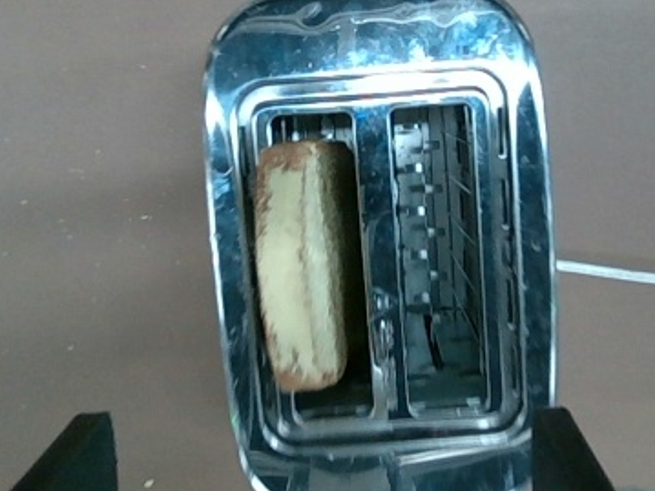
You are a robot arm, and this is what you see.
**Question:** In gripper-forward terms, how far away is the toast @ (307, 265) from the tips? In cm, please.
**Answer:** approximately 11.4 cm

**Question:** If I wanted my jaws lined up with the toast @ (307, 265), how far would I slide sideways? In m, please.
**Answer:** left: 0.013 m

